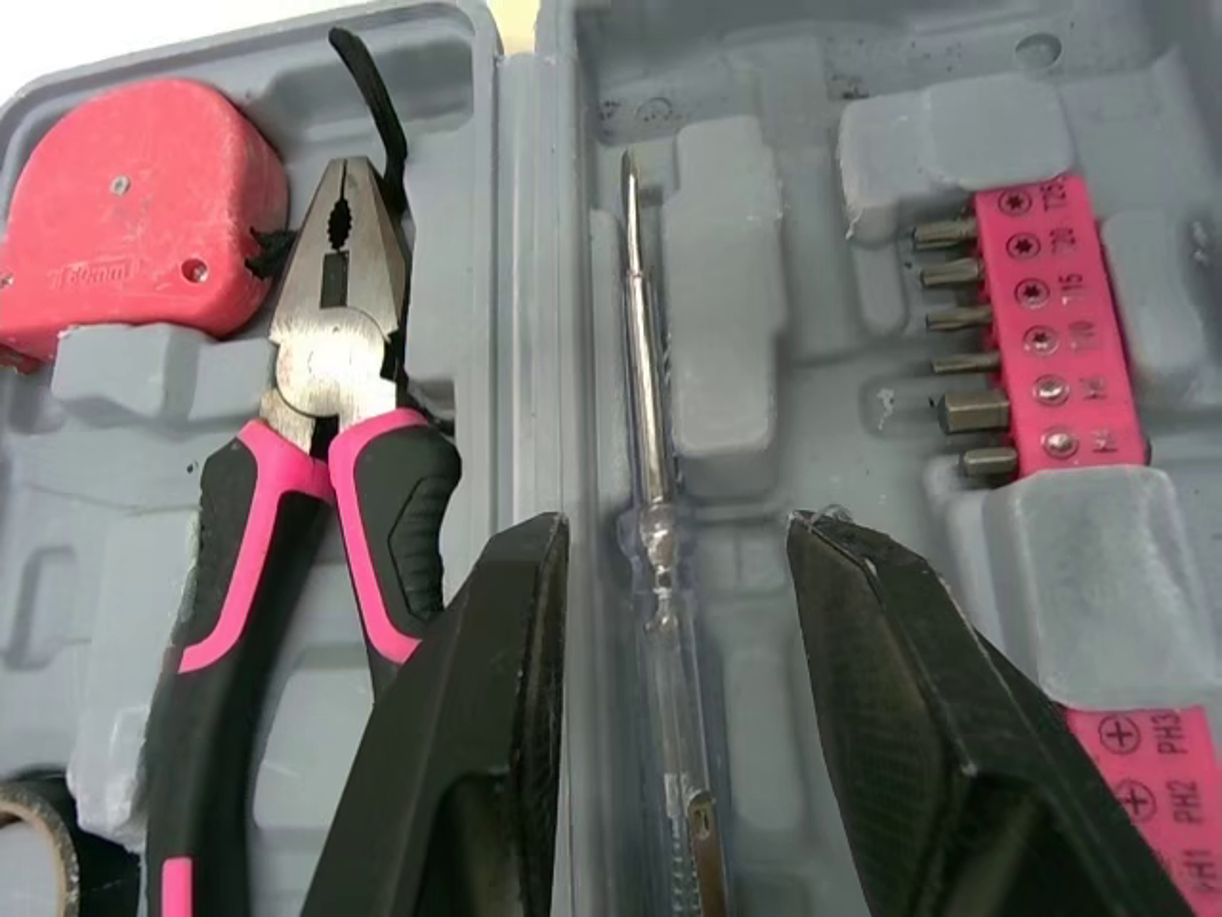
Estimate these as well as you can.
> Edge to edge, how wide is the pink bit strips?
16 millimetres
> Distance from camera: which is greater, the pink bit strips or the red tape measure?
The red tape measure
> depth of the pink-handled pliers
134 millimetres
